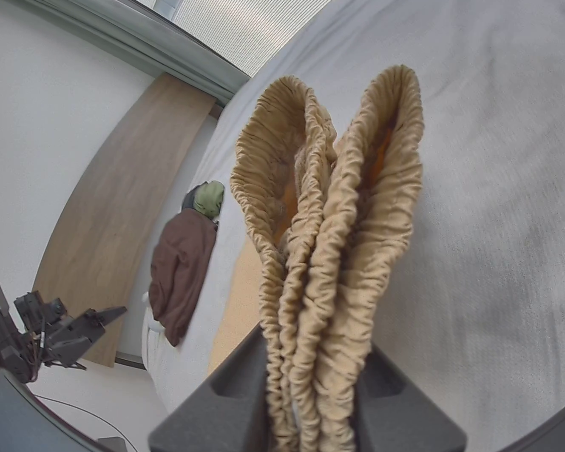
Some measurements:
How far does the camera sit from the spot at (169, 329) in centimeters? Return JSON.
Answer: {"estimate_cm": 42.3}
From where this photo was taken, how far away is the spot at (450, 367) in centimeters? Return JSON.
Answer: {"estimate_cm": 9.3}
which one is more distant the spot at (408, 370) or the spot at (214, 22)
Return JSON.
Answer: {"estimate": "spot at (214, 22)"}
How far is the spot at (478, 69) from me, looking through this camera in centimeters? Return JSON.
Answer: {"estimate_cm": 11.3}
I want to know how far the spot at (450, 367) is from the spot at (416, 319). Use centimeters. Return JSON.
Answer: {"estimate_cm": 3.7}
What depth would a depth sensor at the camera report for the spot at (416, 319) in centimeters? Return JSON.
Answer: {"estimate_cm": 12.1}
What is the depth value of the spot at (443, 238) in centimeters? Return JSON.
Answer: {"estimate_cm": 12.2}
